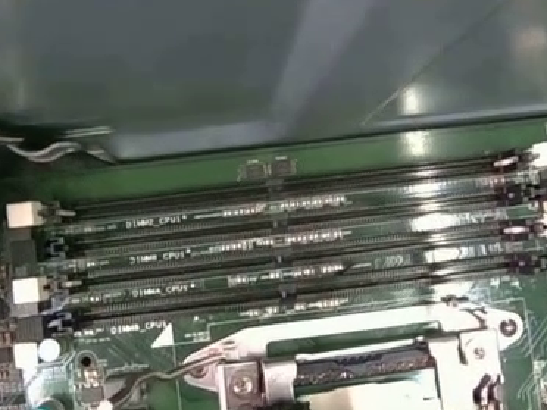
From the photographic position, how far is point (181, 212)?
0.570 feet

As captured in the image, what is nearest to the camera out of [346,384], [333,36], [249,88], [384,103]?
[333,36]

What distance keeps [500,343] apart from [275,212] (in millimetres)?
79

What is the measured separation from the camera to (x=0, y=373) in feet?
0.547

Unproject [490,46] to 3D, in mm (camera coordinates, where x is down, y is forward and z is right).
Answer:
(-30, 113, 42)

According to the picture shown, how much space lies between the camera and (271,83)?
0.127 metres

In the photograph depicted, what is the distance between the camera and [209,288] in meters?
0.174

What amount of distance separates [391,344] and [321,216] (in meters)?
0.044

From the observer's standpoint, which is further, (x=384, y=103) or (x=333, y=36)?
(x=384, y=103)

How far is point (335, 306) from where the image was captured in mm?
176

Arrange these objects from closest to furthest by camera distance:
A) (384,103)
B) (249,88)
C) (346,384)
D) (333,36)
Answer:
1. (333,36)
2. (249,88)
3. (384,103)
4. (346,384)

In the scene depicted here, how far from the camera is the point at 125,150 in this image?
173 millimetres

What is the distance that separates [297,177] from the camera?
178 mm

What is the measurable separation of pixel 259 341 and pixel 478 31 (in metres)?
0.108

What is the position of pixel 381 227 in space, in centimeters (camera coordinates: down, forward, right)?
(0.7, 17.9, 3.3)

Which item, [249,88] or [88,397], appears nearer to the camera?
[249,88]

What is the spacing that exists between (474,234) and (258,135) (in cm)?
7.2

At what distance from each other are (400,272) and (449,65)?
0.074 metres

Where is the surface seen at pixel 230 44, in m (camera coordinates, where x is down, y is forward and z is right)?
(-0.028, 0.102, -0.008)

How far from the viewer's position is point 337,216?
0.178 m

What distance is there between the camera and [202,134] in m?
0.171

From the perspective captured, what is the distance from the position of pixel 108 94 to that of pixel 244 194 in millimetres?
62

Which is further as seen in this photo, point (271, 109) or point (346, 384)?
point (346, 384)
